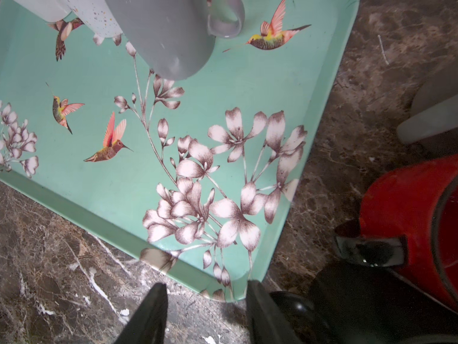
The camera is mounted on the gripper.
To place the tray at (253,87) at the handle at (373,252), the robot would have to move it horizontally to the right in the image.
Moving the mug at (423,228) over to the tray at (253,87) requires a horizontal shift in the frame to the left.
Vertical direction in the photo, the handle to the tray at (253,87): up.
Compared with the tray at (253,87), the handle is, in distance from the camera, closer.
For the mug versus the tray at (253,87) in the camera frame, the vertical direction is down.
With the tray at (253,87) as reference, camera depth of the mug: closer.
